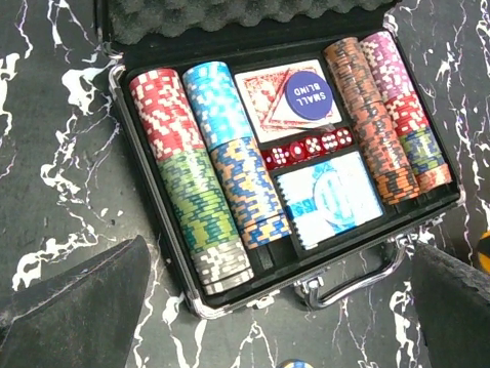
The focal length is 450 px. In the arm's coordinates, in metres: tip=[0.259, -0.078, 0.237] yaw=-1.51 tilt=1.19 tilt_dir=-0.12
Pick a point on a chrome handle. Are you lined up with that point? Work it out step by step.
Chrome handle: at (308, 289)
Going straight down, the gripper lands at: (161, 290)
Error right in the picture ≈ 0.112 m
Error up in the picture ≈ 0.003 m
Picture right, in the arm's axes = (cos(yaw), sin(yaw)) = (cos(-1.51), sin(-1.51)) = (0.061, -0.998)
Picture up, in the arm's axes = (-sin(yaw), cos(yaw)) = (0.998, 0.061)
Move = error right × picture right + error up × picture up = 0.112 × (0.061, -0.998) + 0.003 × (0.998, 0.061) = (0.010, -0.112) m
New position = tip + move = (0.259, -0.078) + (0.010, -0.112) = (0.269, -0.190) m
Distance to move = √(0.010² + (-0.112)²) = 0.112 m
Lined up (within 0.02 m)? 0.112 ≥ 0.02, so no
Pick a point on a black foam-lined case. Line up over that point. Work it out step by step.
Black foam-lined case: at (247, 7)
Going straight down, the gripper lands at: (161, 290)
Error right in the picture ≈ 0.043 m
Error up in the picture ≈ 0.231 m
Picture right, in the arm's axes = (cos(yaw), sin(yaw)) = (cos(-1.51), sin(-1.51)) = (0.061, -0.998)
Picture up, in the arm's axes = (-sin(yaw), cos(yaw)) = (0.998, 0.061)
Move = error right × picture right + error up × picture up = 0.043 × (0.061, -0.998) + 0.231 × (0.998, 0.061) = (0.233, -0.029) m
New position = tip + move = (0.259, -0.078) + (0.233, -0.029) = (0.492, -0.107) m
Distance to move = √(0.233² + (-0.029)²) = 0.235 m
Lined up before the move (within 0.02 m)? 0.235 ≥ 0.02, so no
